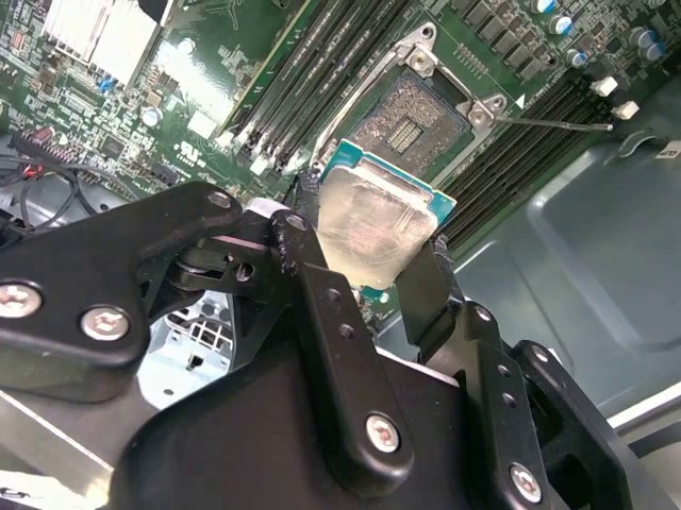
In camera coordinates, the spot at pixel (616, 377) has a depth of 0.167 meters.
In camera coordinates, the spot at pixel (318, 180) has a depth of 0.139 meters.
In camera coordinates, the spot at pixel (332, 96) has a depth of 0.231 meters.
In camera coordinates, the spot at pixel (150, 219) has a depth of 0.086 meters.
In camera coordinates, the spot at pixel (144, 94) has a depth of 0.232 meters.
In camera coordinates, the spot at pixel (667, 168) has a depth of 0.205 meters.
